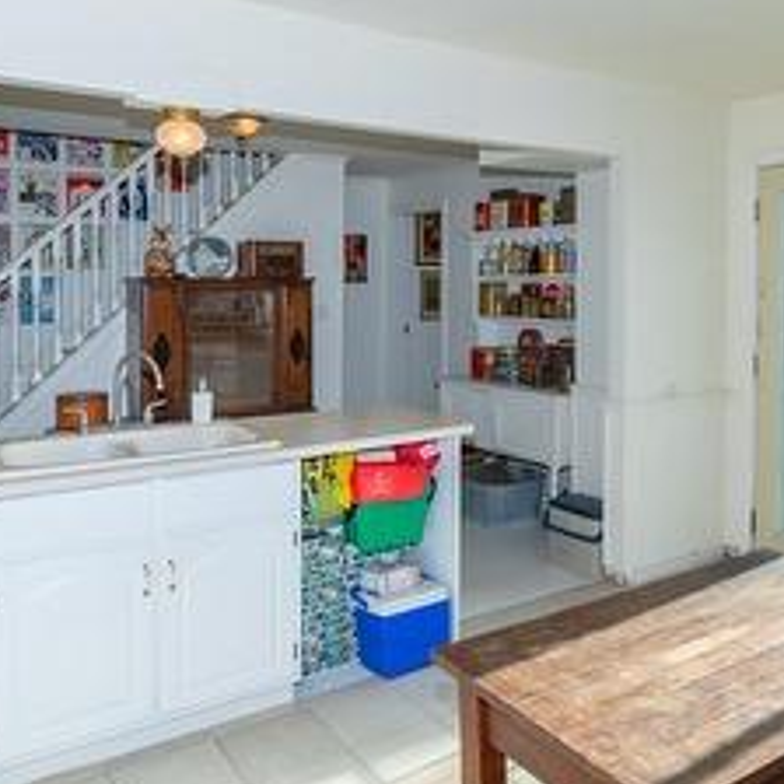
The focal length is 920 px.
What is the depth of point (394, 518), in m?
3.48
